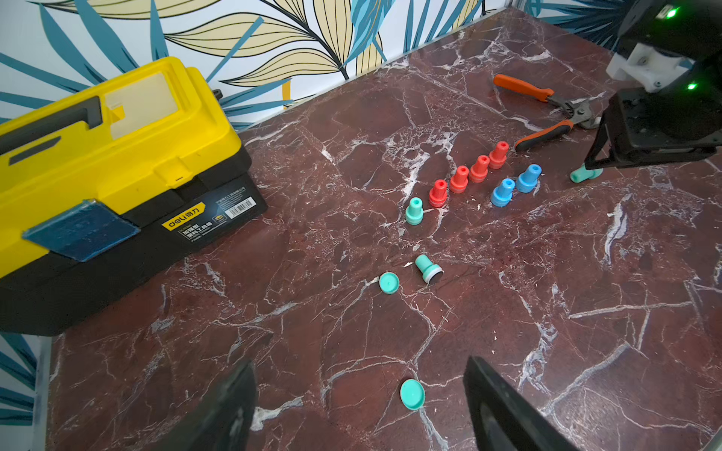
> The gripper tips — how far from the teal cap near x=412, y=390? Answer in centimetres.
23.2
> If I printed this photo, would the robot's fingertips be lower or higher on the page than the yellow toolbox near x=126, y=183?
lower
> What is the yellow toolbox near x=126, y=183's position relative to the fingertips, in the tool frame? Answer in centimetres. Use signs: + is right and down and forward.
[-23.9, -0.6, +18.6]
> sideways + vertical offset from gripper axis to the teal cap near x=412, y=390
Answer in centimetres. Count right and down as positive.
[+5.8, +19.5]
